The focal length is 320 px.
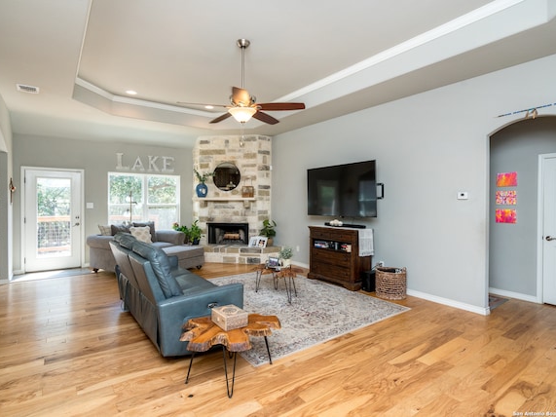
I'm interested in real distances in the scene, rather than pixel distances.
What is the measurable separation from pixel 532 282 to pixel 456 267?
121 cm

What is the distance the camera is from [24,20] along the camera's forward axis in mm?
2585

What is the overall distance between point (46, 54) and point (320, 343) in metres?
3.88

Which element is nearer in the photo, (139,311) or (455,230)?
(139,311)

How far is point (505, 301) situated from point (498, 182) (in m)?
1.68

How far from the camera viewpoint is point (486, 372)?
8.06ft

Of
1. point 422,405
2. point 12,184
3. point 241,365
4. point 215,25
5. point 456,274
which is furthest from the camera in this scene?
point 12,184

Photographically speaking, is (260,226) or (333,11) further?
(260,226)

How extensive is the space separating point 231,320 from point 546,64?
4036 mm

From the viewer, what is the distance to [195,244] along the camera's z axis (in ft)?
23.4

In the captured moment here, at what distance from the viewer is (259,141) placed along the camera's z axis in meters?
7.12

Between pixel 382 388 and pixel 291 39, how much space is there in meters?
3.45

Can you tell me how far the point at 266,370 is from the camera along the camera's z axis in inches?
99.8

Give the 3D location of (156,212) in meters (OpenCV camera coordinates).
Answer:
(-2.97, 0.11, 7.78)

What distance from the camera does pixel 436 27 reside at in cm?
329

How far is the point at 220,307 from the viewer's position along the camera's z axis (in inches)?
100.0

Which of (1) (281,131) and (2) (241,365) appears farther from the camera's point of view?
(1) (281,131)

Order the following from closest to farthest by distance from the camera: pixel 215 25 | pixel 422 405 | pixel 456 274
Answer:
pixel 422 405
pixel 215 25
pixel 456 274

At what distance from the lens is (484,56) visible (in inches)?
129

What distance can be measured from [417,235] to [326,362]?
8.52 ft

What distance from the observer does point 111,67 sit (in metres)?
4.22

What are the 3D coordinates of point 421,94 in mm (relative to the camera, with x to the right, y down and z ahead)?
(2006, -1587, 4364)

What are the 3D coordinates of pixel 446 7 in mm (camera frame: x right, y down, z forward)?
(1589, -1894, 2932)
